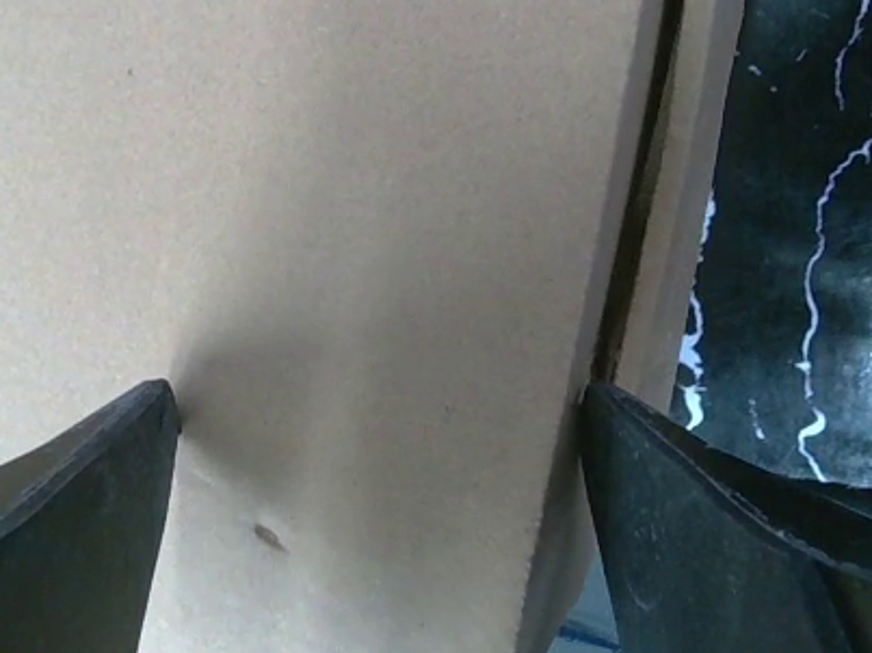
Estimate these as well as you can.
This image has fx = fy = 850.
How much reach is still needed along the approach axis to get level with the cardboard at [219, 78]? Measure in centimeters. approximately 4.0 cm
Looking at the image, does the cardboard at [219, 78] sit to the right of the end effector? no
